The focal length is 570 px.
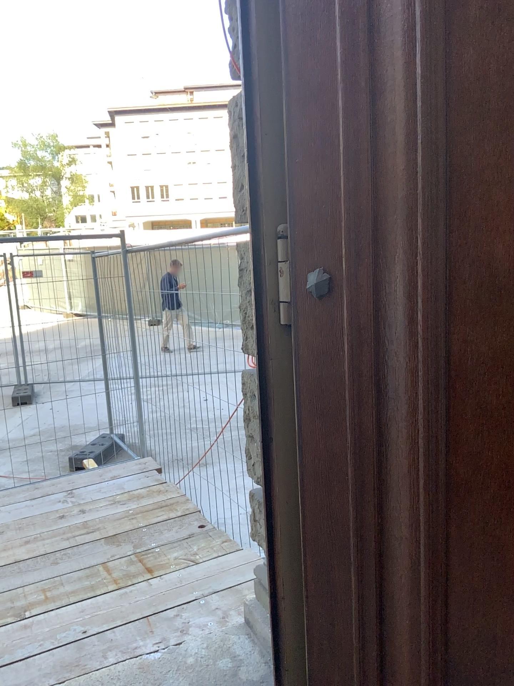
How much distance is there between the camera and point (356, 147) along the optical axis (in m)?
1.13

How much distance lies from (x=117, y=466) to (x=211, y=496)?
76cm

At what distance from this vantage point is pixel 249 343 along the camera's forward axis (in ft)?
4.61

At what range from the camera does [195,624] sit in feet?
7.98

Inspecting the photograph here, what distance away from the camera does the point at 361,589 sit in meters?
1.27

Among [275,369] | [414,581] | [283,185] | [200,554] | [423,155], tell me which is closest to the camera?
[423,155]

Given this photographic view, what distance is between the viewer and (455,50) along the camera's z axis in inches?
38.9

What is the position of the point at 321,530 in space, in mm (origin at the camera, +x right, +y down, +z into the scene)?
(153, 455, 1333)

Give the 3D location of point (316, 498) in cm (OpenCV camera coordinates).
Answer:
(14, 38, 133)

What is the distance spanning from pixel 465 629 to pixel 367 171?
93 cm

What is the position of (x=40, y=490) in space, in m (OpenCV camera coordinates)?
(-1.50, 1.08, 3.97)

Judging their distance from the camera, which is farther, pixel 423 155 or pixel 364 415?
pixel 364 415

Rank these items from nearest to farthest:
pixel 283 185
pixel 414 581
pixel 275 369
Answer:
pixel 414 581 → pixel 283 185 → pixel 275 369

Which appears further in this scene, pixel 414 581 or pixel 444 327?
pixel 414 581

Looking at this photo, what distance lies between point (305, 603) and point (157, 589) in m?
1.46

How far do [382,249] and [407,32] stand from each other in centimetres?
39

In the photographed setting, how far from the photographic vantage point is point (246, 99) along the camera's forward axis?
133 cm

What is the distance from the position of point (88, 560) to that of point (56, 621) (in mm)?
518

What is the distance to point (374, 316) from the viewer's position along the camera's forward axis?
117 cm

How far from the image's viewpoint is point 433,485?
1118mm

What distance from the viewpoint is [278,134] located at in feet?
4.17

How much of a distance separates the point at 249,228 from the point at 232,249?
154 centimetres
